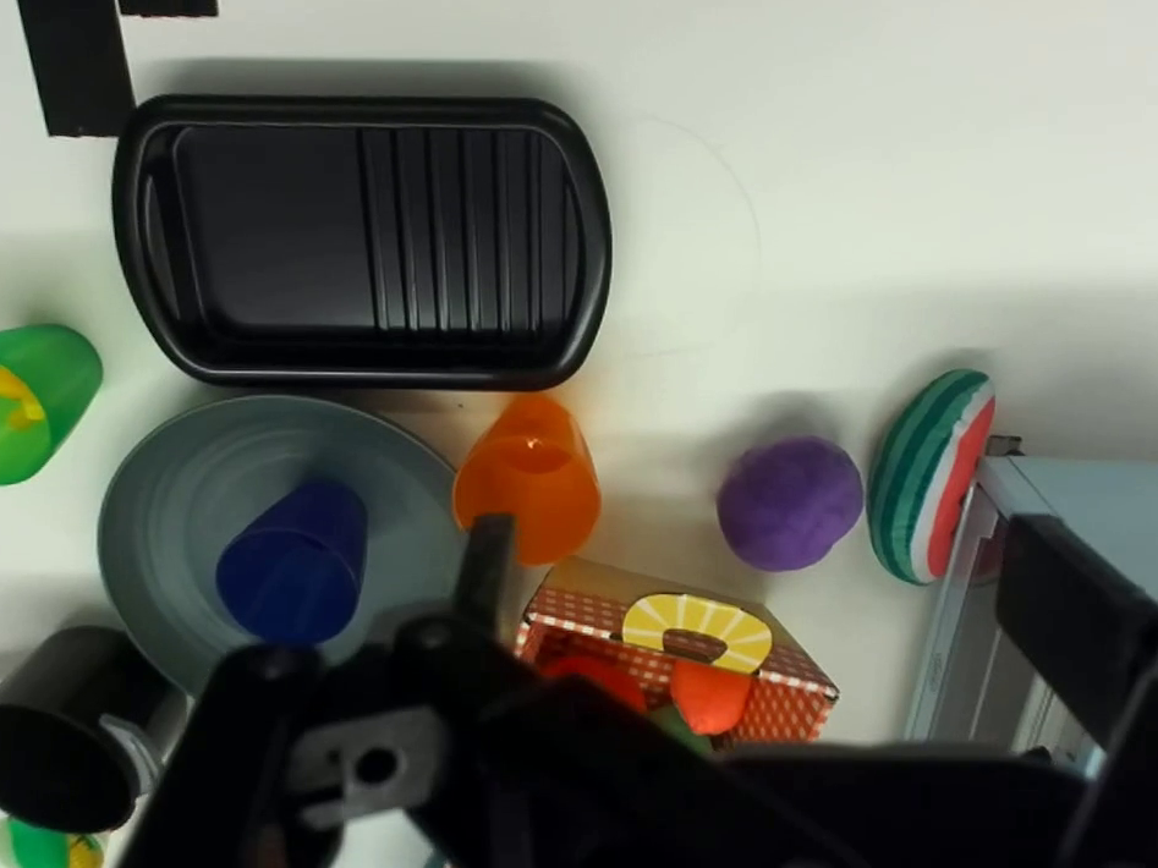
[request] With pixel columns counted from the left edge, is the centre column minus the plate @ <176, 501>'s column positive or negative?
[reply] positive
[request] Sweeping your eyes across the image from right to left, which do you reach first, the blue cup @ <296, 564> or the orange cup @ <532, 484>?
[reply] the orange cup
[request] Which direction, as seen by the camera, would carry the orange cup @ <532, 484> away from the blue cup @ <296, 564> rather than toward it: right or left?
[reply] right
